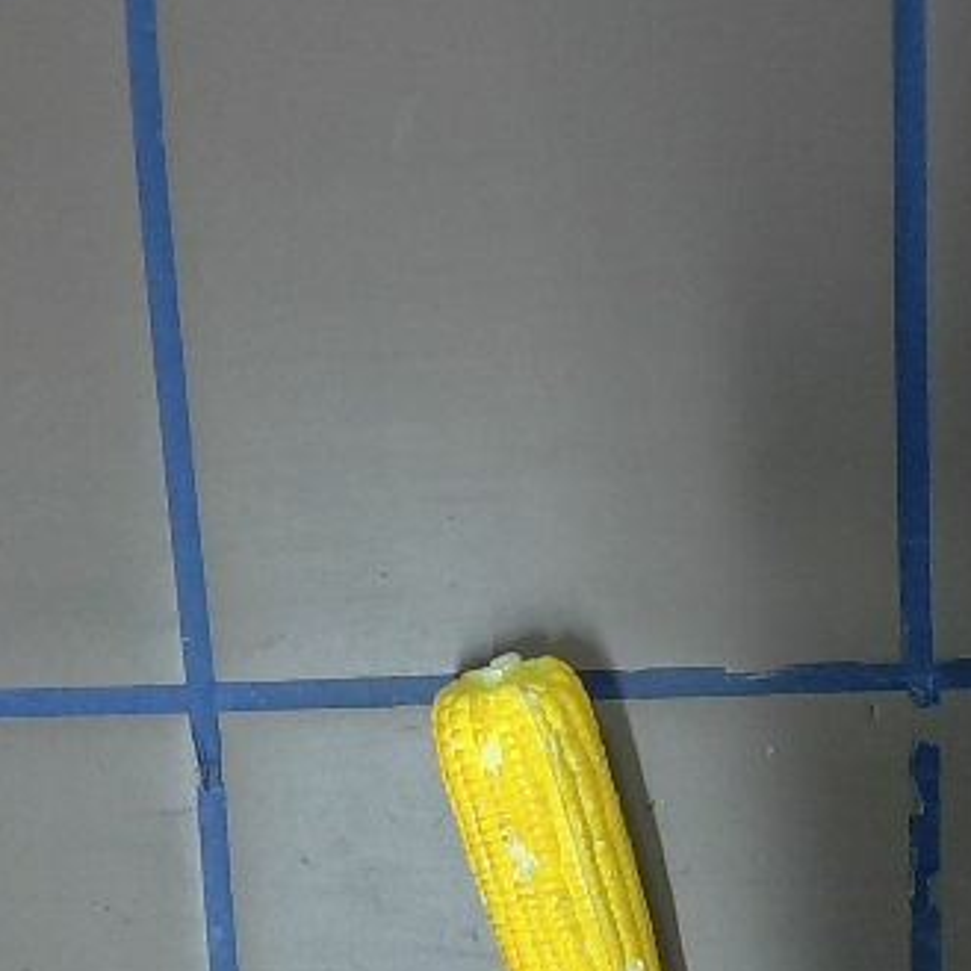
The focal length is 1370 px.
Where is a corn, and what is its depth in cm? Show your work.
Pixel: (517, 736)
Edge pixels: (501, 952), (645, 909)
Apparent size = √((645 − 501)² + (952 − 909)²) = 150 px
Real size ≈ 4.6 cm
Depth = focal length × real size ÷ apparent size = 1370 × 4.6 ÷ 150 = 42.0 cm
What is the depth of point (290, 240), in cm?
43.2
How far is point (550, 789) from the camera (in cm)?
40.3
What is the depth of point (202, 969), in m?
0.470
